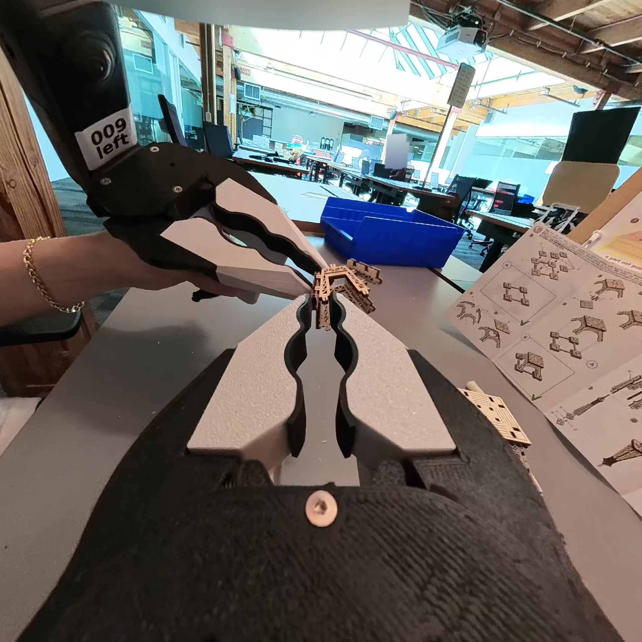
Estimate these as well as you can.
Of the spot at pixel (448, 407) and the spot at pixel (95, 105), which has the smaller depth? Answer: spot at pixel (448, 407)
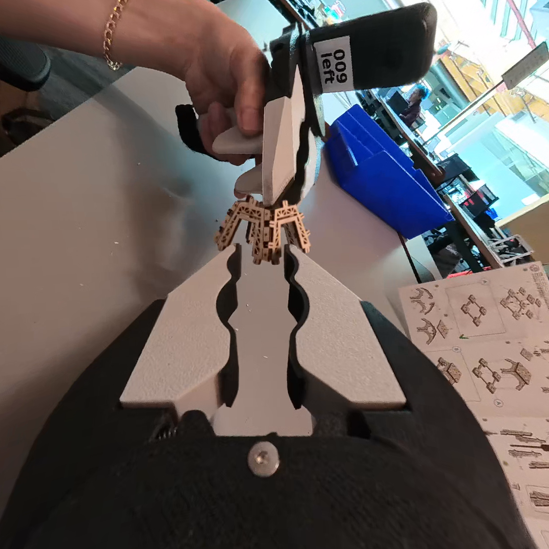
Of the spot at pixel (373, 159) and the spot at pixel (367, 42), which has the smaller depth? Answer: spot at pixel (367, 42)
